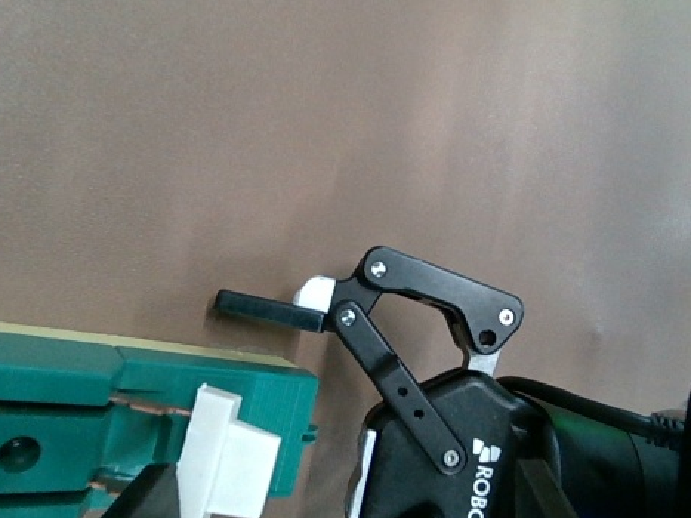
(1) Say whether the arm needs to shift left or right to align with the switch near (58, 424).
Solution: Should be left.
